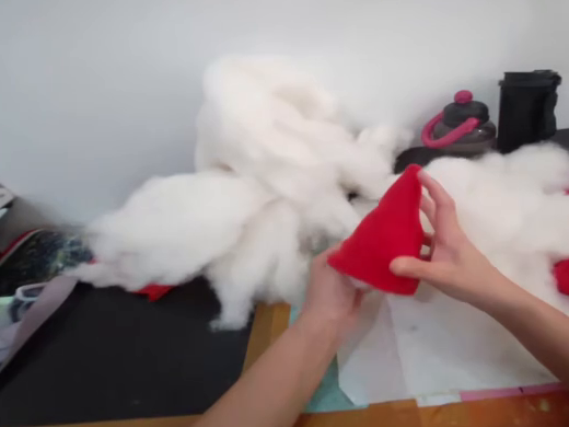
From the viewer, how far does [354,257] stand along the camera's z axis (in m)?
0.32

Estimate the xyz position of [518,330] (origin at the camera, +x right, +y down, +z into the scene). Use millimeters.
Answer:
(186, 123, 272)

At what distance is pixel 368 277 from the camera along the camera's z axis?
0.31 m

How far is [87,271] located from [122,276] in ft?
0.26

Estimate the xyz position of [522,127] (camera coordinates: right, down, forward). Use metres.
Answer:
(0.401, -0.190, 0.512)

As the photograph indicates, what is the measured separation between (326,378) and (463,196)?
10.62 inches

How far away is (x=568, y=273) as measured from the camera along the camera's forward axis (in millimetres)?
328

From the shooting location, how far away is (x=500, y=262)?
0.34 metres

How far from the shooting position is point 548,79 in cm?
43.6

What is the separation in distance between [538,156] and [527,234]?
19.3 centimetres

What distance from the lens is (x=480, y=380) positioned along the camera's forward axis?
31.9 centimetres

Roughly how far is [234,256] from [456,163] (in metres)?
0.29

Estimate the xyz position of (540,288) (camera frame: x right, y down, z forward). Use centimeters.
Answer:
(25.6, 10.0, 33.2)

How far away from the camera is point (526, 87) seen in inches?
17.95

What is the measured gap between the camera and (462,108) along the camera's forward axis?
0.55 m

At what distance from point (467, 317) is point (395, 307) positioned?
7.5 centimetres

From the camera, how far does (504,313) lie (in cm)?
26.9

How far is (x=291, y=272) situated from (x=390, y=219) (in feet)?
0.53
